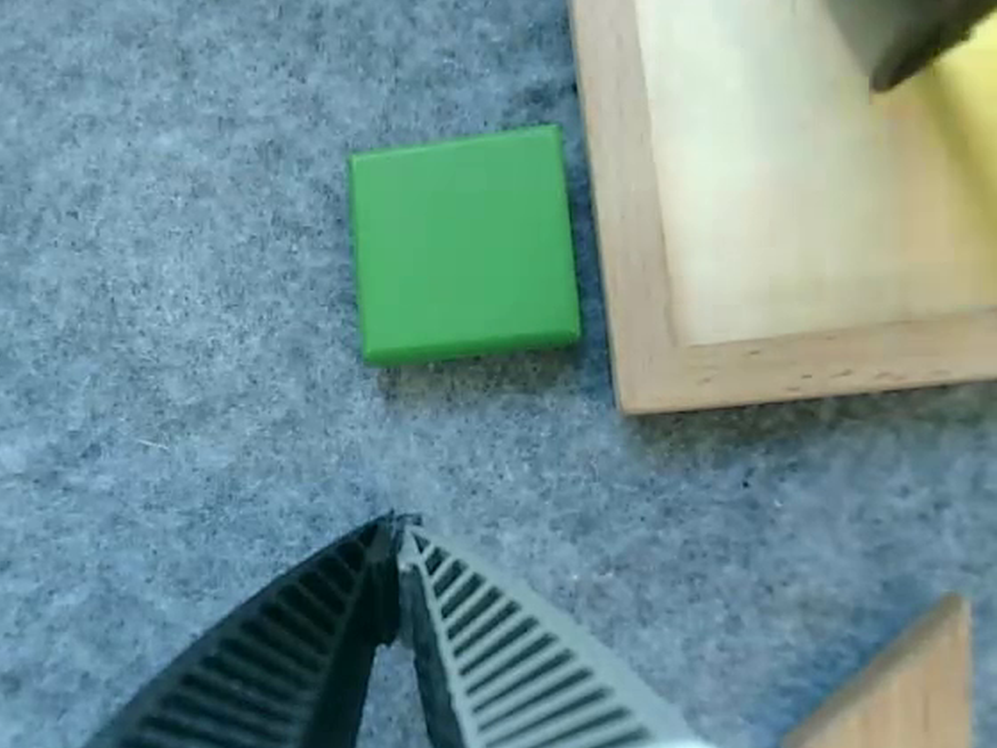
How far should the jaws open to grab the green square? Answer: around 3.3 cm
